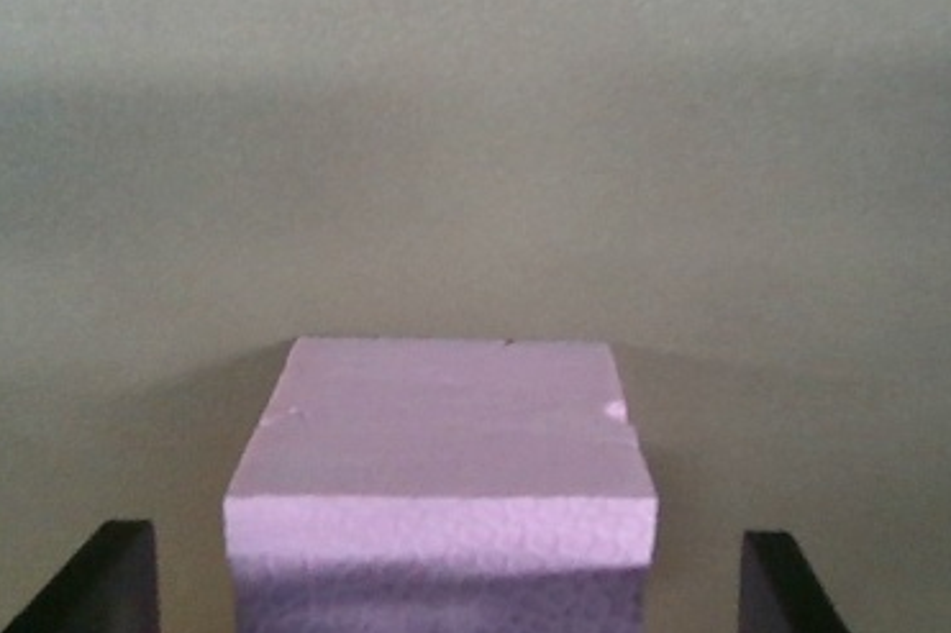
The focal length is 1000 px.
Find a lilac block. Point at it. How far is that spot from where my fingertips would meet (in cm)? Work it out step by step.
Where the fingertips would meet: at (450, 581), depth ~ 16.4 cm
Lilac block: at (439, 501), depth ~ 12.7 cm
Forward = object depth - fingertip depth = 12.7 - 16.4 = -3.7 cm
Right of the fingertips ~ 0.1 cm
Down from the fingertips ~ -2.4 cm
Distance = sqrt(forward**2 + right**2 + down**2) = sqrt((-3.7)**2 + 0.1**2 + (-2.4)**2) = 4.4 cm
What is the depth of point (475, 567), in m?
0.129
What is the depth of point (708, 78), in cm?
18.1
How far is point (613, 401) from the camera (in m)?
0.162
